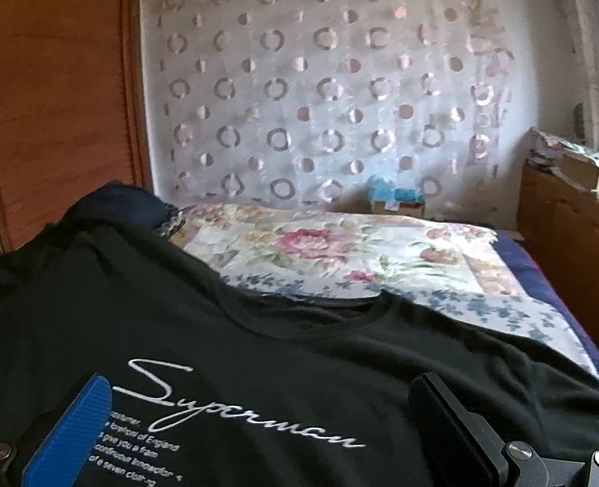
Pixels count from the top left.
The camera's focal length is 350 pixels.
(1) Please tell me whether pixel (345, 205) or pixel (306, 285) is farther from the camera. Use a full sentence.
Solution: From the camera's viewpoint, the farther of pixel (345, 205) and pixel (306, 285) is pixel (345, 205).
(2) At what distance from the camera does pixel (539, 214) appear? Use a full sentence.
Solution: The z-distance from the camera to pixel (539, 214) is 1.67 meters.
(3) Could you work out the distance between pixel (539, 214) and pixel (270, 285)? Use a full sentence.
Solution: Measured in 3D, the distance from pixel (539, 214) to pixel (270, 285) is 1.86 meters.
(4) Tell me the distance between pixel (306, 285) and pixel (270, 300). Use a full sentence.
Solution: Measured in 3D, the distance from pixel (306, 285) to pixel (270, 300) is 0.06 meters.
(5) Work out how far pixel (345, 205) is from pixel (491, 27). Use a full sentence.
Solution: The vector from pixel (345, 205) to pixel (491, 27) has a length of 1.45 meters.
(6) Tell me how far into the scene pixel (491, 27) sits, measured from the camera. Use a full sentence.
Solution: The camera sees pixel (491, 27) at a depth of 1.57 meters.
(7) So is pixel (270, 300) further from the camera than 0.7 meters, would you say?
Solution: No
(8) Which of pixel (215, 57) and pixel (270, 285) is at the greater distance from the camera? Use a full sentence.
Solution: Checking pixel (215, 57) against pixel (270, 285), the farther from the camera turns out to be pixel (215, 57).
